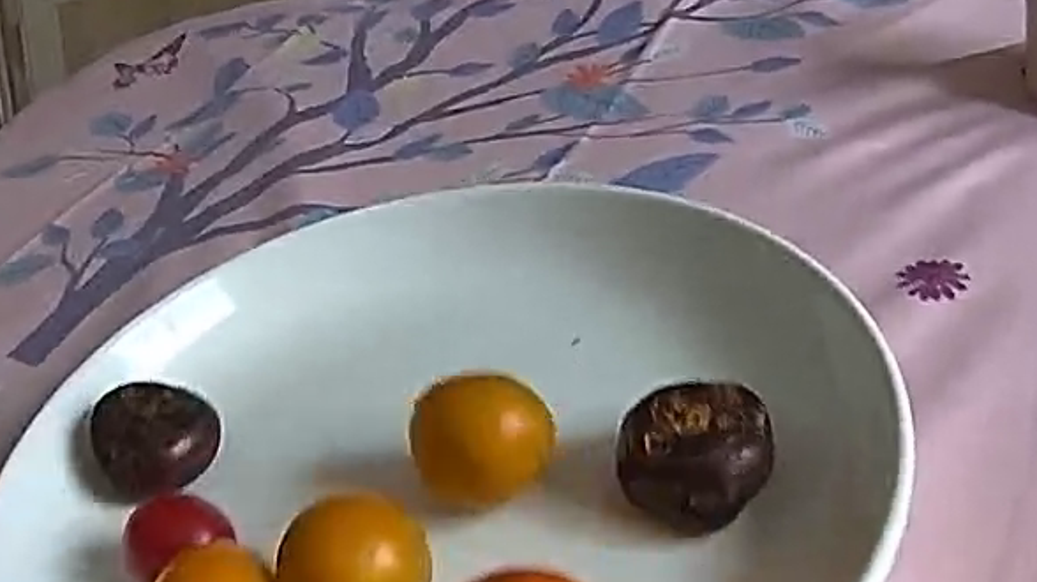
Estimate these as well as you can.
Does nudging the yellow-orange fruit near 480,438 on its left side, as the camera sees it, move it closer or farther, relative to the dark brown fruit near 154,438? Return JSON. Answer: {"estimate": "farther"}
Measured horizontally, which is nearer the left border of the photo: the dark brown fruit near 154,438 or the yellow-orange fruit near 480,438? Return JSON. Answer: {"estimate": "the dark brown fruit"}
